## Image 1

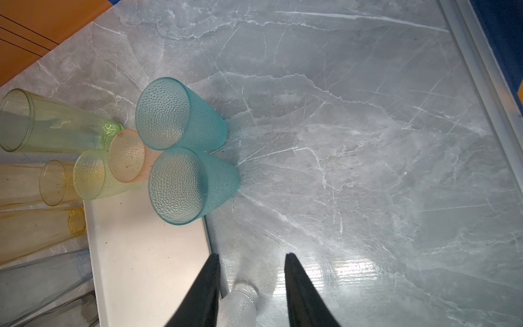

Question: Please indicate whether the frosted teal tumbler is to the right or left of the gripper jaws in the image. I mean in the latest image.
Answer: Left

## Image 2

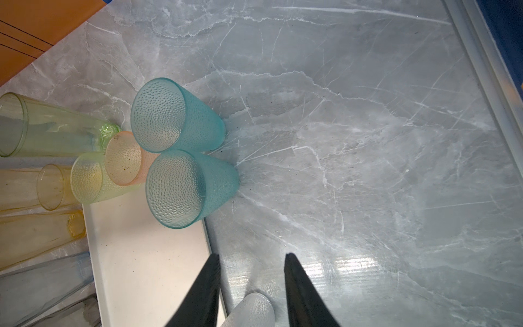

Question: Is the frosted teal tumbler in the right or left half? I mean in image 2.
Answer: Left

